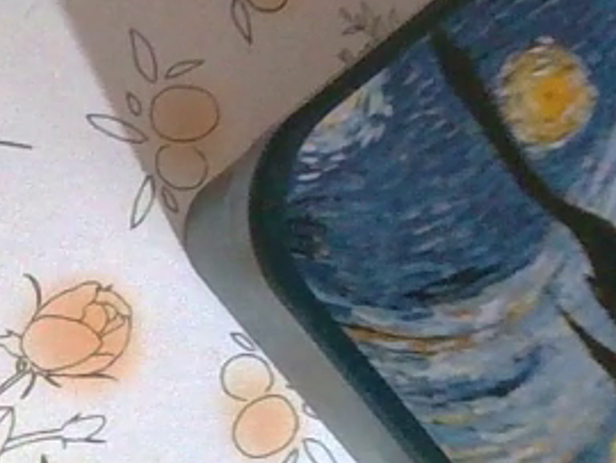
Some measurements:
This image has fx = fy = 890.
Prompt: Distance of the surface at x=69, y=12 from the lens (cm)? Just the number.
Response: 16.6

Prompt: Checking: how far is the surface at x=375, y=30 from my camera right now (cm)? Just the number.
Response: 18.1

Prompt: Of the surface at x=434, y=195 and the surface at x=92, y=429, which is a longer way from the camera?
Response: surface at x=92, y=429

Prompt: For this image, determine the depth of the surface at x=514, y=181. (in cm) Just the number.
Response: 10.5

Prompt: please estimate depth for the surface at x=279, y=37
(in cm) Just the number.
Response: 17.6

